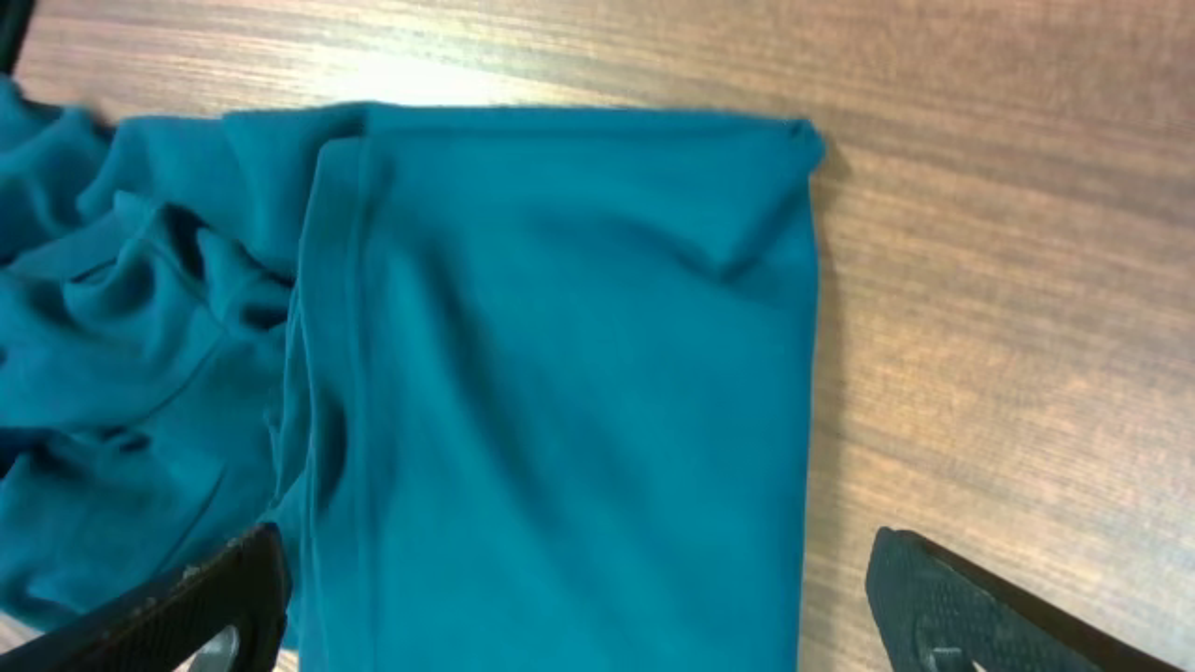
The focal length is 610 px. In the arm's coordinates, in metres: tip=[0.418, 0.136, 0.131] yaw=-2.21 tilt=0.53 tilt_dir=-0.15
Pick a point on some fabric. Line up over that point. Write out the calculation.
Fabric: pixel (417, 333)
Going straight down, the gripper lands at: (683, 447)
Error right in the picture ~ -0.104 m
Error up in the picture ~ 0.040 m
Picture right, in the arm's axes = (cos(yaw), sin(yaw)) = (cos(-2.21), sin(-2.21)) = (-0.597, -0.803)
Picture up, in the arm's axes = (-sin(yaw), cos(yaw)) = (0.803, -0.597)
Move = error right * picture right + error up * picture up = -0.104 * (-0.597, -0.803) + 0.040 * (0.803, -0.597) = (0.094, 0.060) m
Target = tip + move = (0.418, 0.136) + (0.094, 0.060) = (0.512, 0.196) m
Distance to move = sqrt(0.094**2 + 0.060**2) = 0.112 m
Lined up to begin with (within 0.02 m)? 0.112 >= 0.02, so no
